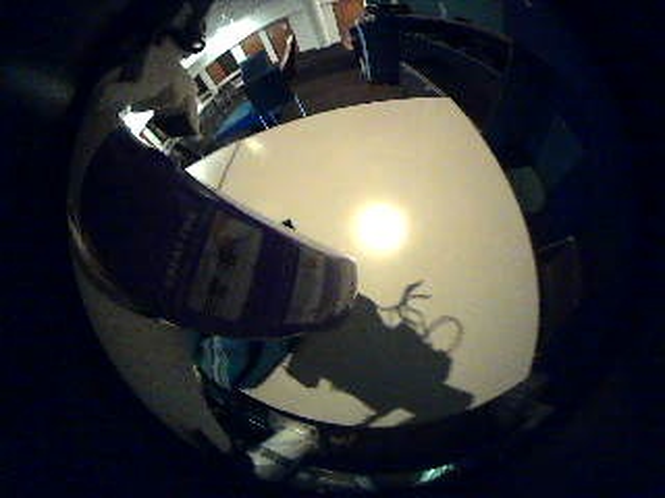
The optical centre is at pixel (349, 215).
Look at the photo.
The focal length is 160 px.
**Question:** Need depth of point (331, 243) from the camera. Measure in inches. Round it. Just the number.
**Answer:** 11

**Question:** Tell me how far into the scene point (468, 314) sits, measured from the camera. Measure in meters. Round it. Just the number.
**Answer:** 0.18

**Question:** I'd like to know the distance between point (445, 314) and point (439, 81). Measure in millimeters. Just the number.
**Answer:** 1738

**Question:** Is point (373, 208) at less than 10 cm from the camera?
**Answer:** no

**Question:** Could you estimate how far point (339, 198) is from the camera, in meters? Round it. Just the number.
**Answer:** 0.32

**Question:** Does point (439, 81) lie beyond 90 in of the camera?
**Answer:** no

